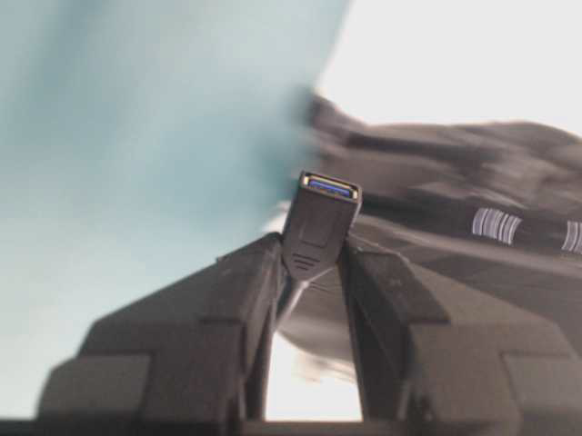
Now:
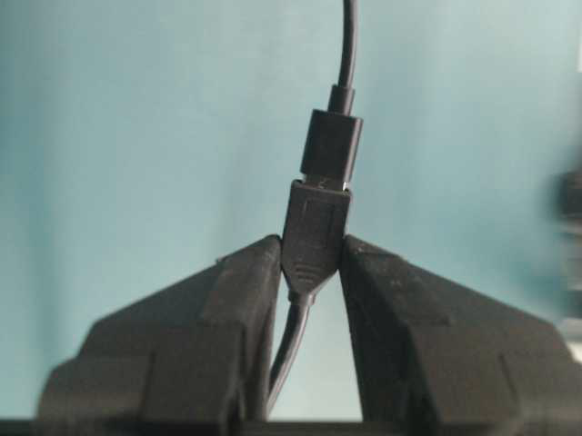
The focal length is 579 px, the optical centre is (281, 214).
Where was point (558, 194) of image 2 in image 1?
[306, 110]
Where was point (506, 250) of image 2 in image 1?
[254, 127]
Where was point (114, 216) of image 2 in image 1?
out of view
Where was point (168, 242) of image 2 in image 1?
out of view
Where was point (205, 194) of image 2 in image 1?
out of view
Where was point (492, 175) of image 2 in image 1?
[249, 53]
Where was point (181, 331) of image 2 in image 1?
on the gripper
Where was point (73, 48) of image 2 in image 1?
out of view
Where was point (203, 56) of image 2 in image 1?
out of view
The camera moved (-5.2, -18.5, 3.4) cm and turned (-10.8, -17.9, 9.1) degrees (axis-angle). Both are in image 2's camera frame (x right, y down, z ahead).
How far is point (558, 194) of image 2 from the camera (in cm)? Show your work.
In image 1: (306, 110)
Lens distortion: small
With the camera's turn undone = (306, 110) rotated by (10.8, 17.9, -9.1) degrees = (474, -38)
Disparity in y = -38 - 194 = -232 px
Pixels from centre = -38 - 214 = -252 px
Depth = (focal length * move down - pixels from centre * move ahead) / disparity = (579 * (-18.5) - (-252) * 3.4) / (-232) = (-10711.5 - (-856.8)) / (-232) = -9854.7 / (-232) = 42.5 cm
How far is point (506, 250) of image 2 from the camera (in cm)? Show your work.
In image 1: (254, 127)
Lens distortion: small
With the camera's turn undone = (254, 127) rotated by (10.8, 17.9, -9.1) degrees = (417, -4)
Disparity in y = -4 - 250 = -254 px
Pixels from centre = -4 - 214 = -218 px
Depth = (focal length * move down - pixels from centre * move ahead) / disparity = (579 * (-18.5) - (-218) * 3.4) / (-254) = (-10711.5 - (-741.2)) / (-254) = -9970.3 / (-254) = 39.3 cm
